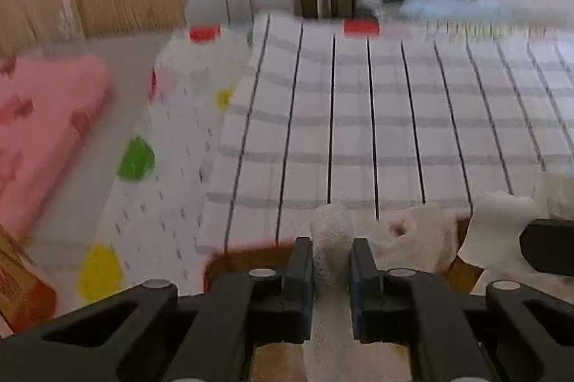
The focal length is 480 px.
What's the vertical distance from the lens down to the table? The lens's height over the table is 30.7 cm.
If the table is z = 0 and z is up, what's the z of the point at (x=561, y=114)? The point at (x=561, y=114) is 0.0 cm above the table.
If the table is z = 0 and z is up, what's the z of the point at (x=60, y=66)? Relative to the table, the height of the point at (x=60, y=66) is 3.1 cm.
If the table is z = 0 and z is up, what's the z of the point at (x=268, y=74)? Relative to the table, the height of the point at (x=268, y=74) is 1.7 cm.
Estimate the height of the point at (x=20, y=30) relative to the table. Relative to the table, the height of the point at (x=20, y=30) is 2.6 cm.
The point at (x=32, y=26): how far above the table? Measured up from the table, the point at (x=32, y=26) is at 3.0 cm.
